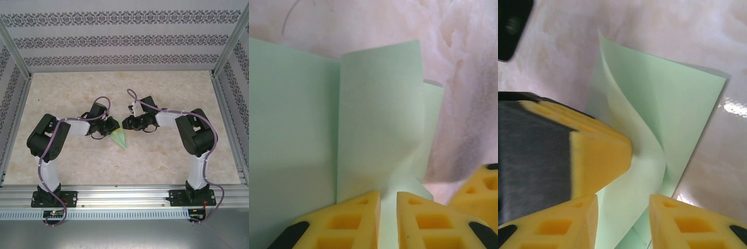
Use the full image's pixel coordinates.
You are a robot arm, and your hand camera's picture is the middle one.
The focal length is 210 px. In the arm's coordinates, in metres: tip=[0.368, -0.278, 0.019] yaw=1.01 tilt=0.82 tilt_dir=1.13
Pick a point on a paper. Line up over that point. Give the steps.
Paper: at (380, 124)
Going straight down, the gripper lands at: (385, 198)
Error right in the picture ≈ -0.006 m
Error up in the picture ≈ 0.039 m
Picture right, in the arm's axes = (cos(yaw), sin(yaw)) = (cos(1.01), sin(1.01)) = (0.532, 0.847)
Picture up, in the arm's axes = (-sin(yaw), cos(yaw)) = (-0.847, 0.532)
Move = error right * picture right + error up * picture up = -0.006 * (0.532, 0.847) + 0.039 * (-0.847, 0.532) = (-0.036, 0.016) m
Goal = tip + move = (0.368, -0.278) + (-0.036, 0.016) = (0.332, -0.262) m
Distance to move = sqrt((-0.036)^2 + 0.016^2) = 0.039 m
Lined up already (within 0.02 m)? 0.039 >= 0.02, so no
